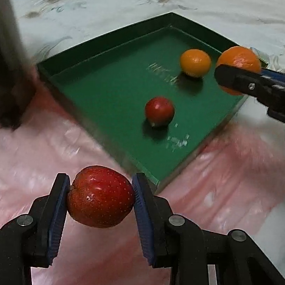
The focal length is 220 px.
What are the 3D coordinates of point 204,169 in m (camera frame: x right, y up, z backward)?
(0.064, -0.028, -0.215)

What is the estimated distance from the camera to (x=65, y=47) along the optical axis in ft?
1.021

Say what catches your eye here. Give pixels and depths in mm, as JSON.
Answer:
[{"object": "small red fruit", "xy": [159, 111], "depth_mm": 221}, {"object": "red apple", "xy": [100, 196], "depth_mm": 98}]

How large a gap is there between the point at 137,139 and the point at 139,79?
0.102 m

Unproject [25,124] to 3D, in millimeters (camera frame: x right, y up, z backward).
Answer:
(-140, 20, -230)

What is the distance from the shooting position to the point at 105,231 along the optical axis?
16.3 centimetres

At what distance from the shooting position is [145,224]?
0.087 m

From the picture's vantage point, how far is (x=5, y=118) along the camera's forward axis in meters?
0.220

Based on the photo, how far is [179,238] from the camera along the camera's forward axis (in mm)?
75

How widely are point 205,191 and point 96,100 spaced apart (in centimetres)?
16.7

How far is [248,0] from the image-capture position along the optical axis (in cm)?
46.4

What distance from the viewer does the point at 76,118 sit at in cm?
22.8

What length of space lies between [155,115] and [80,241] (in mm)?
141

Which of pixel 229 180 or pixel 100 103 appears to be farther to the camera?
pixel 100 103

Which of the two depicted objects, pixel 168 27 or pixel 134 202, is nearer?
pixel 134 202

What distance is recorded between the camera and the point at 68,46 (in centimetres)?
31.4

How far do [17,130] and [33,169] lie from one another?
63 millimetres

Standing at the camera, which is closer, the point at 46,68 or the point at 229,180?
the point at 229,180
